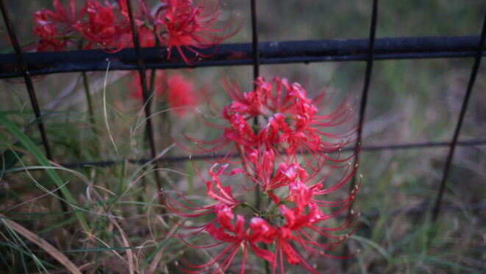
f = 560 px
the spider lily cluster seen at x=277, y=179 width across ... 19.4 centimetres
